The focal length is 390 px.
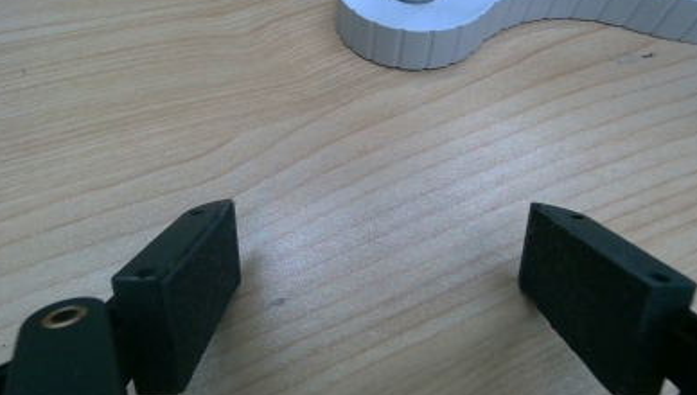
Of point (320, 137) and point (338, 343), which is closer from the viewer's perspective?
point (338, 343)

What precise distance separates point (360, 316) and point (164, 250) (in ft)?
0.177

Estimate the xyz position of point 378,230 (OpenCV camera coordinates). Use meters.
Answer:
(0.009, 0.010, 0.113)

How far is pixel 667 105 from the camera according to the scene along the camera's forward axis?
0.138m

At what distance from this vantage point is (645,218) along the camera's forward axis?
0.116 m

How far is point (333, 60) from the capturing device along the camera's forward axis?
147 millimetres

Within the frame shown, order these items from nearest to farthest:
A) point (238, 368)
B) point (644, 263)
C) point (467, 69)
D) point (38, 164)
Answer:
point (644, 263) → point (238, 368) → point (38, 164) → point (467, 69)

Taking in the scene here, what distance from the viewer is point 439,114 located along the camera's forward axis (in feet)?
0.442

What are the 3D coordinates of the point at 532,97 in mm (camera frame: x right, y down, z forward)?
(65, -35, 139)

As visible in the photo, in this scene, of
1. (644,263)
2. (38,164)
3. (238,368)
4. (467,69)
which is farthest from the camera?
(467,69)

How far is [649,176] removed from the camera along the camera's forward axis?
4.85 inches

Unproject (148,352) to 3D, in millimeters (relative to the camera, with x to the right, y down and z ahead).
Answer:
(-32, 25, 61)

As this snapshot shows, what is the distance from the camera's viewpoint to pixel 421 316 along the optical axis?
102 mm

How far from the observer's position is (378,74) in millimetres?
143

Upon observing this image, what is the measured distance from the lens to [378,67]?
145 mm

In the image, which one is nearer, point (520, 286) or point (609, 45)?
point (520, 286)

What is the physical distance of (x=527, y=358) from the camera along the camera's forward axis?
9.7 centimetres

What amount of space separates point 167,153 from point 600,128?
0.144 m

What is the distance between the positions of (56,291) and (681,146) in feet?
0.639

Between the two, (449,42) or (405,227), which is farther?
(449,42)

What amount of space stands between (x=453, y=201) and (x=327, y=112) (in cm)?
5.2

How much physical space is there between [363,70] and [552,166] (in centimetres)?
7.2

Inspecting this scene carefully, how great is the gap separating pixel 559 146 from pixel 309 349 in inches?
3.98
